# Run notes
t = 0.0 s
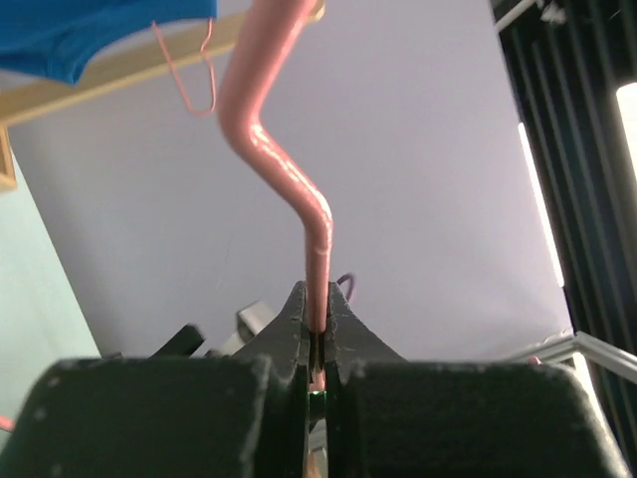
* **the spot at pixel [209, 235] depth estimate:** 30.5 inches
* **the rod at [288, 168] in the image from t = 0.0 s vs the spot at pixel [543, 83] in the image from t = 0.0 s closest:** the rod at [288, 168] in the image from t = 0.0 s
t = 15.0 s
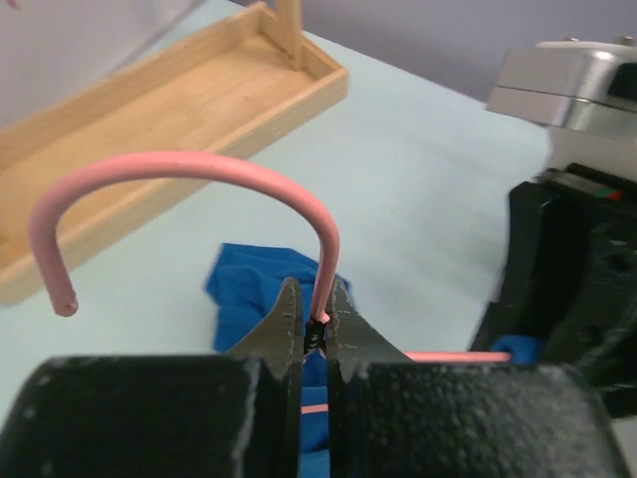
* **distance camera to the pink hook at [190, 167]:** 2.8 inches
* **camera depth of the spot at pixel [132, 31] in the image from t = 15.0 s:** 27.2 inches
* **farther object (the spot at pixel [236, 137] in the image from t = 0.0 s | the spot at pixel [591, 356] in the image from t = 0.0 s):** the spot at pixel [591, 356] in the image from t = 0.0 s
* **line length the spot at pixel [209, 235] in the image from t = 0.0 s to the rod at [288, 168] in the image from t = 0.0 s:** 28.5 inches
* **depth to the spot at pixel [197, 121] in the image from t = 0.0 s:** 29.6 inches
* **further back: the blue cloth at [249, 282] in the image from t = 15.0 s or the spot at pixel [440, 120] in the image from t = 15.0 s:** the spot at pixel [440, 120] in the image from t = 15.0 s
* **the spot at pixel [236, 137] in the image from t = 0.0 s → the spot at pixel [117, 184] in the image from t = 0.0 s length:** 30.7 inches
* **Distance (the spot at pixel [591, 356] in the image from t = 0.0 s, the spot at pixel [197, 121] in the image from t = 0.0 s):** 37.5 inches
